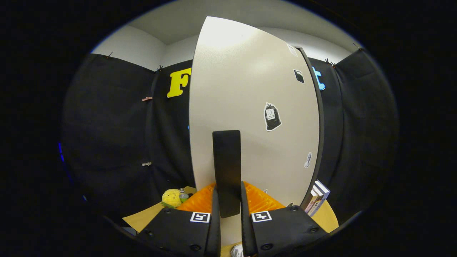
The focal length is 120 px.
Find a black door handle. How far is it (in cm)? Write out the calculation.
Location: (226, 167)
Edges: (214, 174), (240, 173)
Apparent size = sqrt((240 - 214)^2 + (174 - 173)^2) = 26 px
Real size: about 2.7 cm
Depth = focal length * real size / apparent size = 120 * 2.7 / 26 = 12.5 cm
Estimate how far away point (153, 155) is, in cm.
92.3
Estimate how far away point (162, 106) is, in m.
0.91
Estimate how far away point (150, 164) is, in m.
0.87
